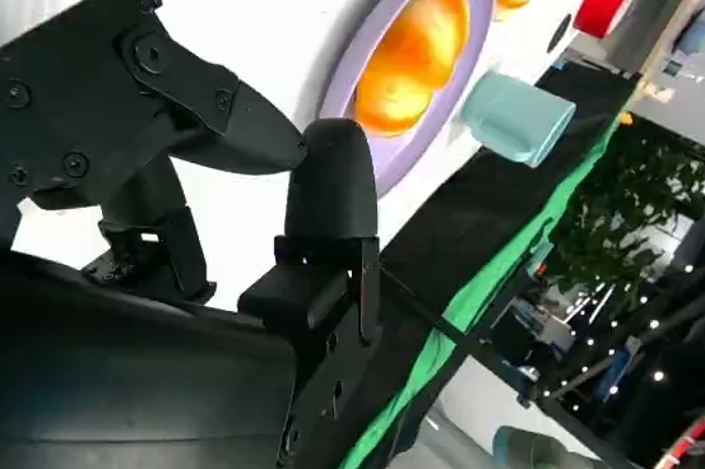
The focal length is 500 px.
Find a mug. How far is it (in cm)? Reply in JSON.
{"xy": [516, 121], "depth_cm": 50.9}
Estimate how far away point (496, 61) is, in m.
0.542
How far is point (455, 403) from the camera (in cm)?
162.6
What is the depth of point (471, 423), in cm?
159.5
